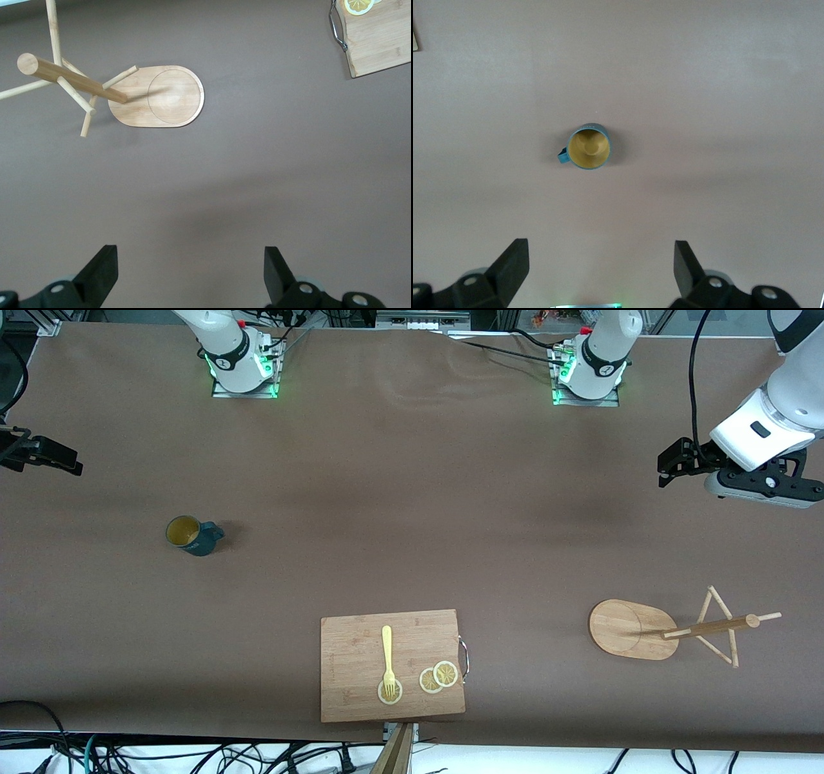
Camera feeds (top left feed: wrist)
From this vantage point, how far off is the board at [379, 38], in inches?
20.2 in
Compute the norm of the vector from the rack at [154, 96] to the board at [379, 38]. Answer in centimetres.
49.1 cm
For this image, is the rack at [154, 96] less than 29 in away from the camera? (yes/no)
yes
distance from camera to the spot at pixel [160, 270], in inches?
23.8 in
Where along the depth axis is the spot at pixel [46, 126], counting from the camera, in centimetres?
58.0 cm
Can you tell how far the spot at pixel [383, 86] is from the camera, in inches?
21.2 in
